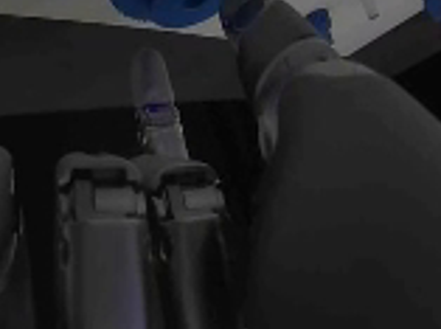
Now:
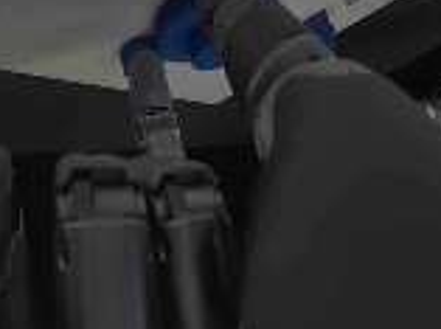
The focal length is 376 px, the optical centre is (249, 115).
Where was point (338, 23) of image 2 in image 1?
out of view
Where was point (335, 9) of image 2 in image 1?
out of view
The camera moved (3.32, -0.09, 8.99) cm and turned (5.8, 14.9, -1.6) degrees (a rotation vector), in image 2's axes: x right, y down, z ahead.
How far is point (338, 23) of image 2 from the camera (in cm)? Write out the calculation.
In image 1: out of view, so can't triangulate
Depth ≈ 29.1 cm
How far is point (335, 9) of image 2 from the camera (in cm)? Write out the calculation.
In image 1: out of view, so can't triangulate
Depth ≈ 26.3 cm
